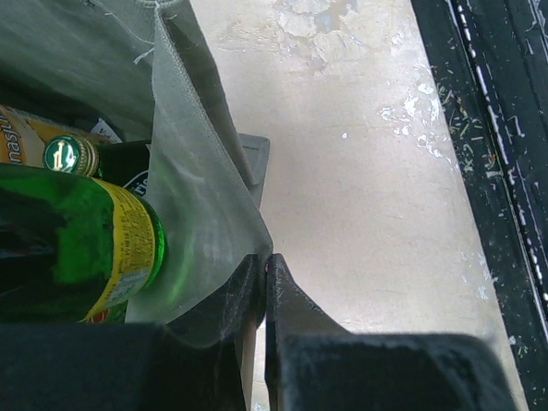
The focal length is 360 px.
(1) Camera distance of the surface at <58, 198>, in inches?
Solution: 6.1in from the camera.
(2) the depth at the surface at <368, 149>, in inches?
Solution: 14.1in or so.
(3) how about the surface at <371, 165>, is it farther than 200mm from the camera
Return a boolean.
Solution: true
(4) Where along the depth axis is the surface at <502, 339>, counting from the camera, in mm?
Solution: Around 325mm.
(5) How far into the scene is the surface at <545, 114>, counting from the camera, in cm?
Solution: Around 32.0cm.
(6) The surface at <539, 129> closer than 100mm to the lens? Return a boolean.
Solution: false
